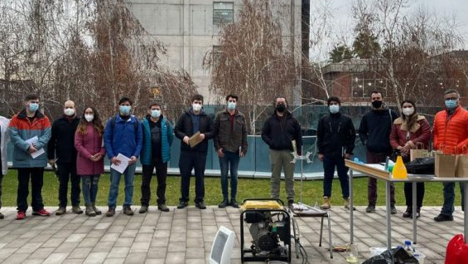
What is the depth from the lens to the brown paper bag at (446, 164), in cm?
534.8
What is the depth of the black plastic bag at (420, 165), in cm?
554.3
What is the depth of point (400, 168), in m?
5.28
